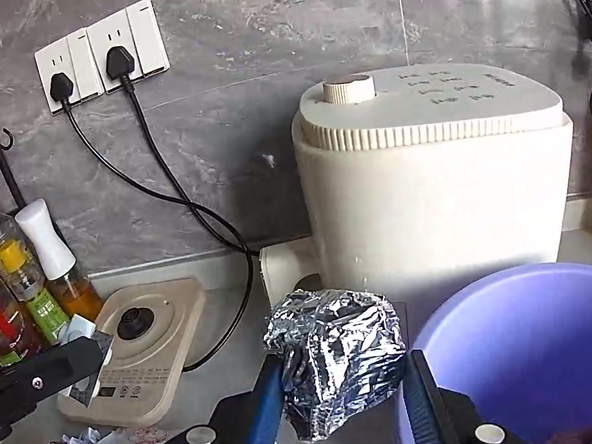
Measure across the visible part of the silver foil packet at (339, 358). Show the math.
Actual size ≈ 4.2 cm
Edge pixels: (319, 291), (356, 413)
Size in pixels = sqrt((356 - 319)^2 + (413 - 291)^2) = 127 px
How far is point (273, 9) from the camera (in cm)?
34.7
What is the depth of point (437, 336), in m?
0.205
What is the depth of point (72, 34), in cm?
31.8
